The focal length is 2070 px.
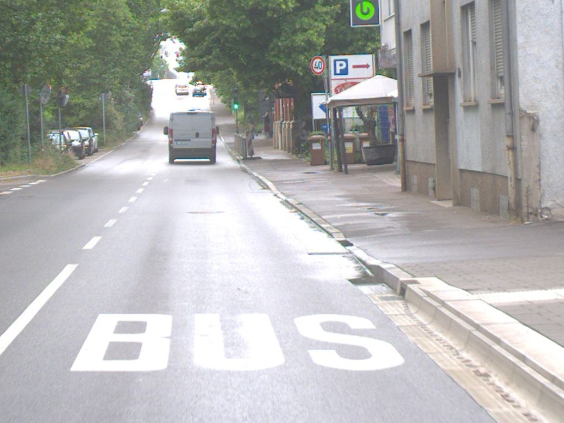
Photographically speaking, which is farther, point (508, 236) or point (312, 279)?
point (508, 236)

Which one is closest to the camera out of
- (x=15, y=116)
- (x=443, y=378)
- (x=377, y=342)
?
(x=443, y=378)

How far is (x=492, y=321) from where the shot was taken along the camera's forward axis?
1455cm

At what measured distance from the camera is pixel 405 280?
20153 mm

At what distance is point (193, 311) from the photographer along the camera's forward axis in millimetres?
17460

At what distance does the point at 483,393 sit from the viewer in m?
12.1

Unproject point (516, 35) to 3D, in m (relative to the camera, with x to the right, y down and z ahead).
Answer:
(3.42, -2.56, 30.27)

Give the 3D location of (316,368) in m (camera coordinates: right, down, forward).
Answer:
(0.22, 0.99, 13.17)

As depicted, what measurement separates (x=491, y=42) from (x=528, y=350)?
20.5m

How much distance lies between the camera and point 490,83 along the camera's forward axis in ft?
109

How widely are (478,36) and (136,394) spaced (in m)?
22.5

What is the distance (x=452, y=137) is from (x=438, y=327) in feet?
72.6

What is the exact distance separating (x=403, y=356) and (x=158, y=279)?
21.8ft

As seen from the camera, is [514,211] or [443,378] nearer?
[443,378]

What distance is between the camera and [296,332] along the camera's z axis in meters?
15.2

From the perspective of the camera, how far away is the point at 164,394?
11.9 meters

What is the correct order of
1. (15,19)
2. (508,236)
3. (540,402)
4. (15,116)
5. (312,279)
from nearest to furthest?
1. (540,402)
2. (312,279)
3. (508,236)
4. (15,116)
5. (15,19)

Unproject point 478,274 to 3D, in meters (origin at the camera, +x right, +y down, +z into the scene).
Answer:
(1.79, 0.57, 18.93)

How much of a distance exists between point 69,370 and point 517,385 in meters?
2.83

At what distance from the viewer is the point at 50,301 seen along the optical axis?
1788 cm

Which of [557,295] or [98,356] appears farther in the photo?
[557,295]

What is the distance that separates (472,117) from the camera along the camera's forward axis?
34.6 metres

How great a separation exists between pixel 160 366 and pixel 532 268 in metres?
6.86
